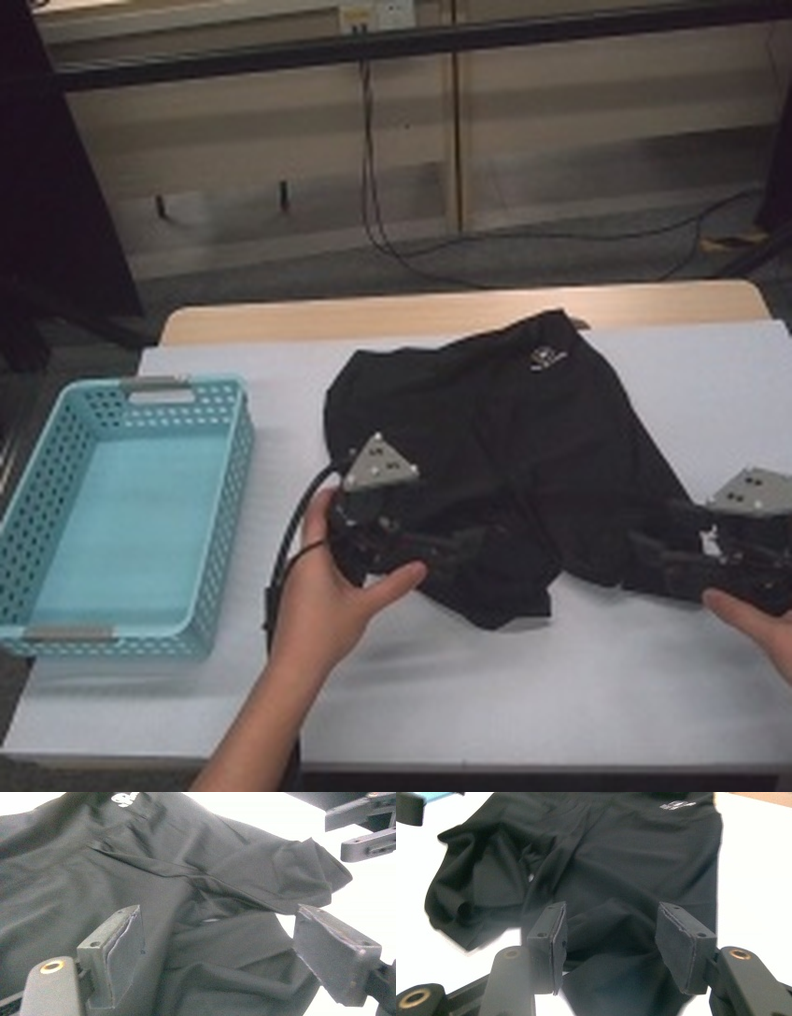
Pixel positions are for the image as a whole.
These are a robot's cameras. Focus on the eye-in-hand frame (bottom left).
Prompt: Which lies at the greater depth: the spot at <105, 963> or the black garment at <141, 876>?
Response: Looks like the black garment at <141, 876>.

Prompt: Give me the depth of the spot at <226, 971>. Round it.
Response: It's roughly 17 centimetres from the lens.

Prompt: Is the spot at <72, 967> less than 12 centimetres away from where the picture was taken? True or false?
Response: true

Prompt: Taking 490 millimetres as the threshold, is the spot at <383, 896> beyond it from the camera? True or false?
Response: false

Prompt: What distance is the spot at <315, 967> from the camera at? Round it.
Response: Roughly 8 centimetres from the viewpoint.

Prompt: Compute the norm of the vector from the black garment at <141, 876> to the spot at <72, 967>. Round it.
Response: My estimate is 16 centimetres.

